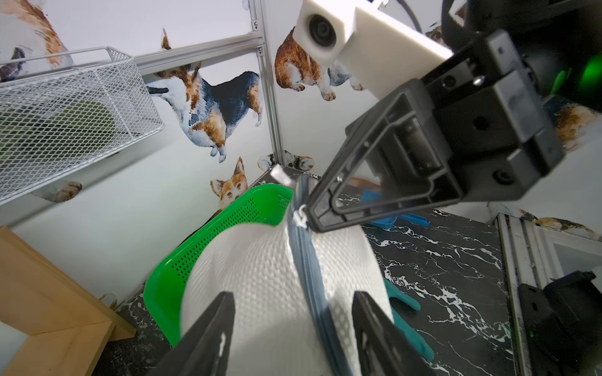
Compute the x-y correction (gripper frame, no approach) needed to point the gripper at the grey zipper at (299,235). Measure in cm. right by 0.3 and up by 1.3
I need the approach-axis distance from the fingertips to the grey zipper at (299,235). Measure in cm. 2.8
